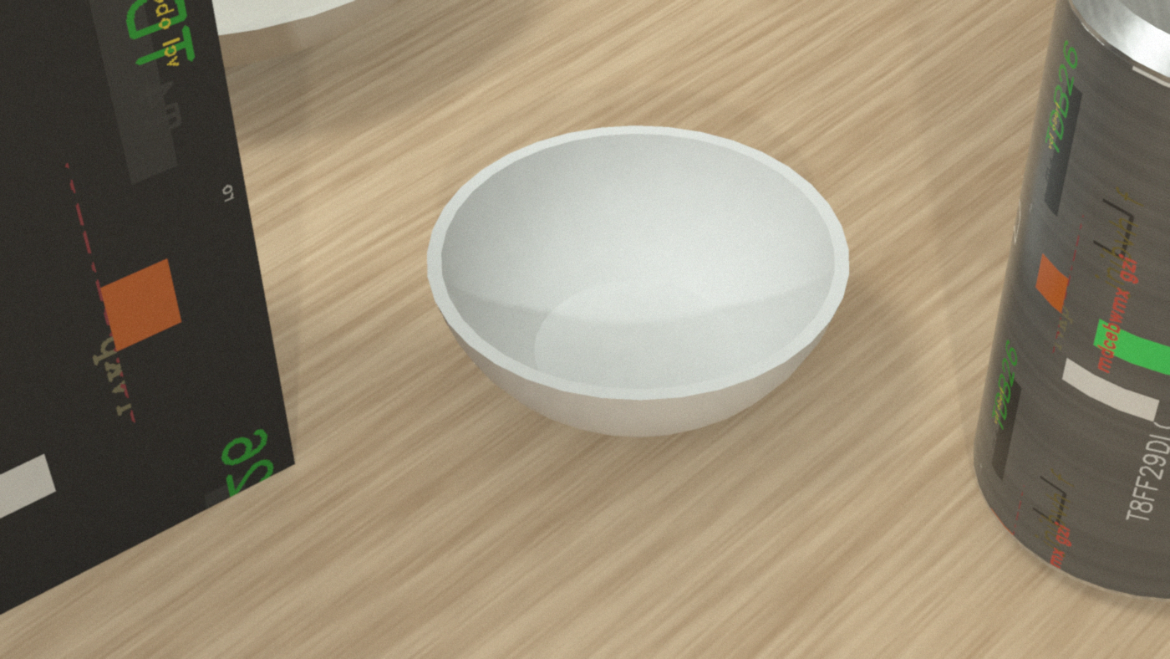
Does the bowl at x=638, y=277 appear deeper in the image than the spot at pixel x=945, y=48? Answer yes or no. -> No.
Depth check: is the spot at pixel x=531, y=601 in front of the spot at pixel x=1052, y=65 from the camera's point of view? Answer yes or no. -> No.
How far off is the spot at pixel x=398, y=54 from whoever took this picture? No need to be exact. Don't use digits. -> Four hundred ninety-one millimetres.
depth of the spot at pixel x=522, y=251
No need to be exact. Don't use digits. -> Four hundred eight millimetres.
